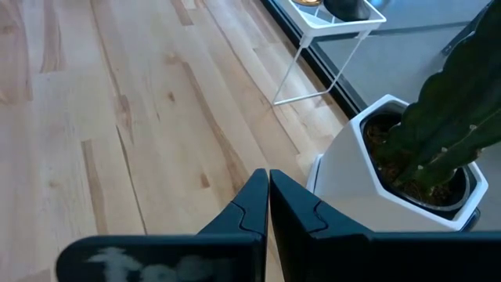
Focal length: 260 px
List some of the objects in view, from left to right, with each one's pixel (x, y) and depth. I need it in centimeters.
1. white metal side table: [313, 22]; 30.5 cm
2. white hexagonal planter: [347, 179]; 25.4 cm
3. green cactus: [456, 113]; 18.5 cm
4. black round pot: [461, 182]; 24.5 cm

